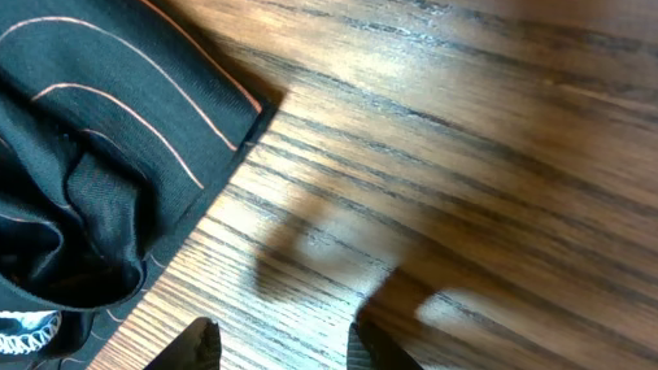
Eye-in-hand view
Please give the three-axis offset from the jaws to the black garment at (x=66, y=123). (in cm)
4.8 centimetres to the left, then 4.5 centimetres up, then 1.9 centimetres forward

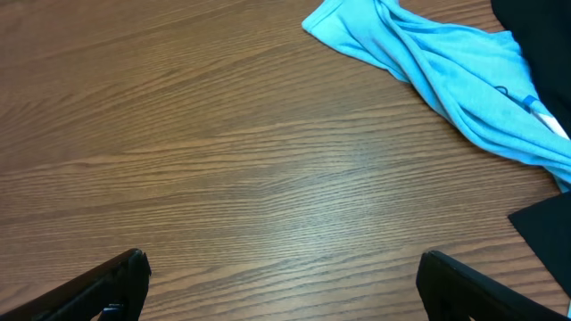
Please give the three-axis offset from the jaws to the black garment at (x=536, y=19). (in cm)
28.6 centimetres to the right, then 8.1 centimetres up, then 29.3 centimetres forward

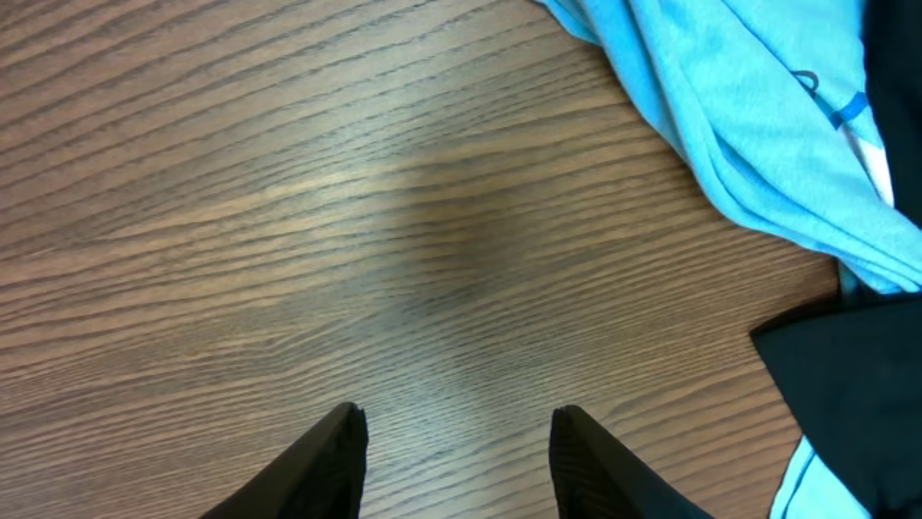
Please give the three-axis offset from the jaws to the black garment at (x=898, y=52). (in cm)
19.3 centimetres to the right, then 6.8 centimetres up, then 15.3 centimetres forward

